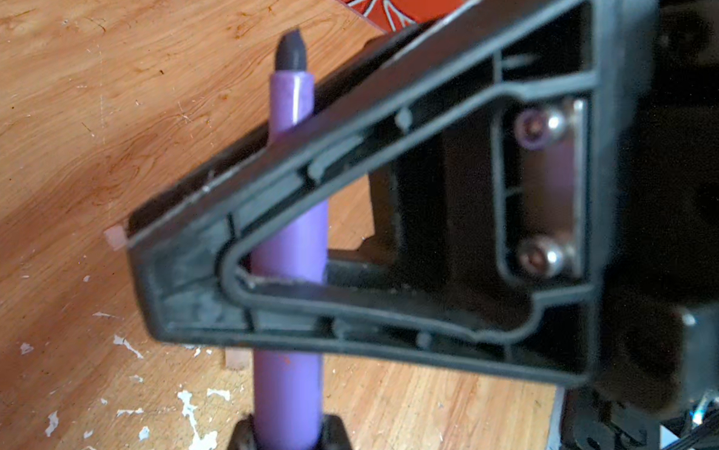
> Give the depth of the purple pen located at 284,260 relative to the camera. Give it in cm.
around 7.5cm
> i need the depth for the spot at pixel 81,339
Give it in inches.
around 8.9in
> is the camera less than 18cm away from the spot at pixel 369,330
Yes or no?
yes
